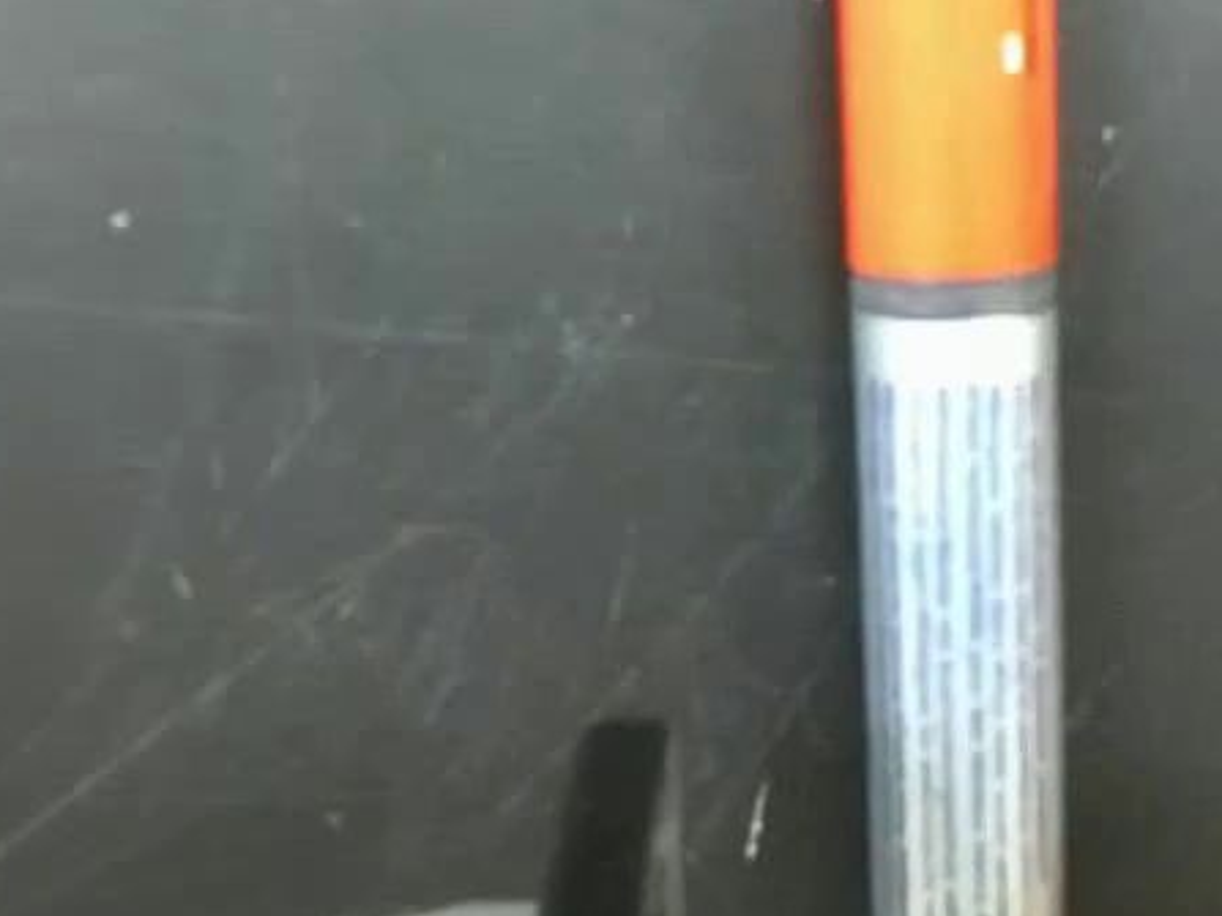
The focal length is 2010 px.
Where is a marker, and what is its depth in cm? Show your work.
Pixel: (958, 550)
Edge pixels: (860, 515), (1059, 509)
Size in pixels = √((1059 − 860)² + (515 − 509)²) = 199 px
Real size ≈ 1.8 cm
Depth = focal length × real size ÷ size in pixels = 2010 × 1.8 ÷ 199 = 18.2 cm
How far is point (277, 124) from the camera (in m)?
0.178
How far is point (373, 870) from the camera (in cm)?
20.2
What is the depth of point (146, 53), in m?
0.176
